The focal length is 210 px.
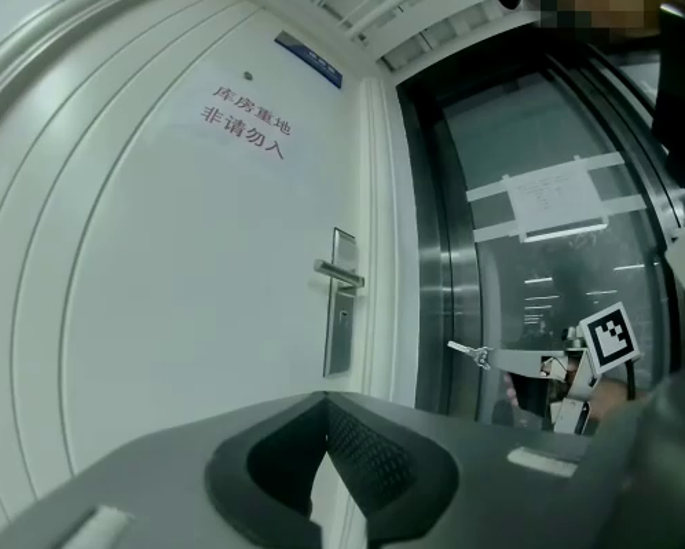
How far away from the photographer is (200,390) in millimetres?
239

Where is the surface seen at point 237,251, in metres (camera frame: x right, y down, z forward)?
(-0.175, -0.041, 0.320)

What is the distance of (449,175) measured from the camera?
0.858 metres

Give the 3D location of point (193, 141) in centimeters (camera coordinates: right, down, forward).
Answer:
(-25.5, -24.2, 28.1)

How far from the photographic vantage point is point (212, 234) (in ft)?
0.964

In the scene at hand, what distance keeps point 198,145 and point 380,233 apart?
45.9 cm

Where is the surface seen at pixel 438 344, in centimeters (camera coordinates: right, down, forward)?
(31.0, 22.1, 61.5)

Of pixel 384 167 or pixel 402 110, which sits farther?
pixel 402 110

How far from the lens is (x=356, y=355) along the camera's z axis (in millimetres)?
458

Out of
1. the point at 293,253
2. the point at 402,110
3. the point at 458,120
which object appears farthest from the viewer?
the point at 402,110

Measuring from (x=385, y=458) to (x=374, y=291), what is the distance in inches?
17.89

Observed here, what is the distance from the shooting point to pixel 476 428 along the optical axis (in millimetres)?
60

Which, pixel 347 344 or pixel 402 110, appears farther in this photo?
pixel 402 110

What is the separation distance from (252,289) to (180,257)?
124 millimetres

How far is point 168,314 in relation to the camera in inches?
9.11

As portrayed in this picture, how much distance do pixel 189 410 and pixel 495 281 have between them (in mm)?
902

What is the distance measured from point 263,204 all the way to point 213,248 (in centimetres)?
12.9

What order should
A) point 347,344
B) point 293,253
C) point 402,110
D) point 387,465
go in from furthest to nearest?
point 402,110 > point 347,344 > point 293,253 > point 387,465

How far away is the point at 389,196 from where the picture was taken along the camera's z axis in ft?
2.019

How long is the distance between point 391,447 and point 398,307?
0.502m

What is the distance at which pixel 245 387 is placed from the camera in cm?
28.8

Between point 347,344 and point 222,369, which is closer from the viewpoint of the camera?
point 222,369

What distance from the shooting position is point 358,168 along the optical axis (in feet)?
1.986
